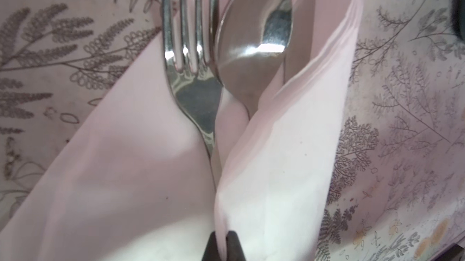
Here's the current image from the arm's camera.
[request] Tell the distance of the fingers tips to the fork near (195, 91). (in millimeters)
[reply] Estimated at 58mm.
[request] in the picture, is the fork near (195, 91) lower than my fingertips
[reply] No.
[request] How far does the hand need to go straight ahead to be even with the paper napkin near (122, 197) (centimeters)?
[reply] About 0.7cm, forward only.
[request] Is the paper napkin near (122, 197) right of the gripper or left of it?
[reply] Should be left.
